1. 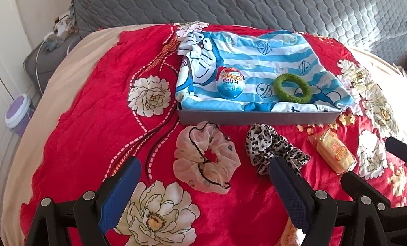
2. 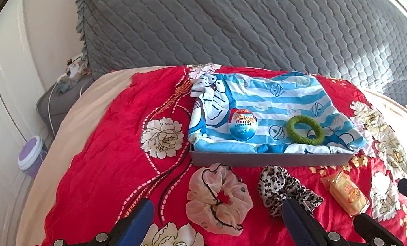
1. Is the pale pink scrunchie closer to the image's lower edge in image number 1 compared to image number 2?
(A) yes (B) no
B
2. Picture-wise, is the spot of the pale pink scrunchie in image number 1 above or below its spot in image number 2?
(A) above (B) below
A
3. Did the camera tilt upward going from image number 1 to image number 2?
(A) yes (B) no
A
